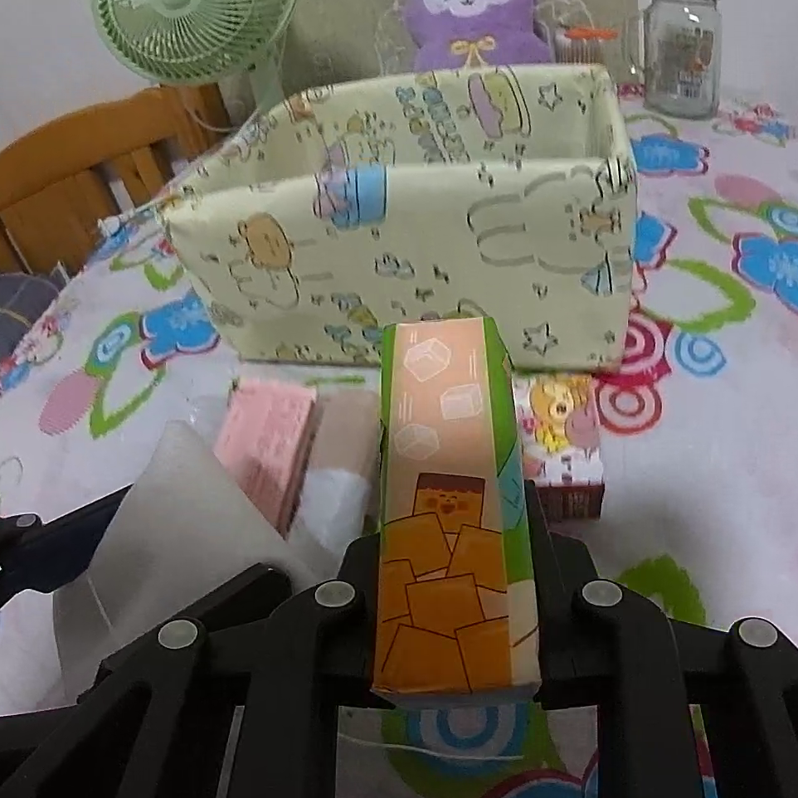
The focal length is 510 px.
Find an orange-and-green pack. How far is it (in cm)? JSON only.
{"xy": [449, 513], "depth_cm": 7.5}
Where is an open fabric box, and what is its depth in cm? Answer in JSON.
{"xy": [411, 248], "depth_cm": 17.6}
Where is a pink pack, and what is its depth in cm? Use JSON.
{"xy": [270, 447], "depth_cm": 18.2}
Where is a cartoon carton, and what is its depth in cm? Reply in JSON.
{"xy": [565, 443], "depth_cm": 16.6}
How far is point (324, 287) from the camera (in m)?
0.19
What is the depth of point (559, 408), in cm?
17.6
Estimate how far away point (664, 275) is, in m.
0.26
